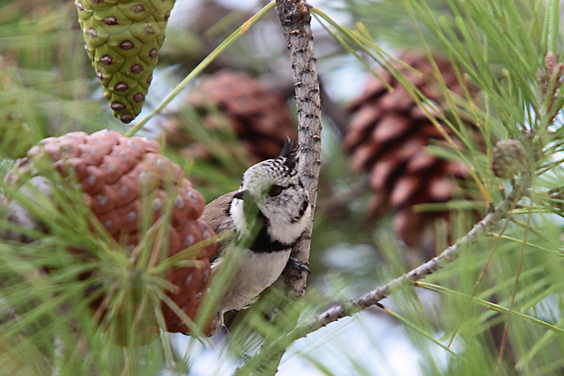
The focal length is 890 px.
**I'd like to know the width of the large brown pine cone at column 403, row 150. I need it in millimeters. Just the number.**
65

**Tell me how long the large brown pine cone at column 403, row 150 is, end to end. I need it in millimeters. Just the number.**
100

